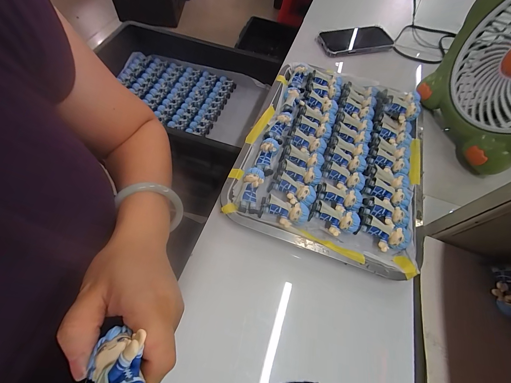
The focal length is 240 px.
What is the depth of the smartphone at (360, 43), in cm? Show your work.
Edge pixels: (320, 45), (391, 37)
Actual size parallel to the image plane ≈ 16.0 cm
Size in pixels = sqrt((391 - 320)^2 + (45 - 37)^2) = 71 px
Distance = focal length * actual size / size in pixels = 240 * 16.0 / 71 = 54.1 cm
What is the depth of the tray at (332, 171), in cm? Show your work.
Edge pixels: (321, 68), (321, 254)
Actual size parallel to the image plane ≈ 27.6 cm
Size in pixels = 254 - 68 = 186 px
Distance = focal length * actual size / size in pixels = 240 * 27.6 / 186 = 35.6 cm
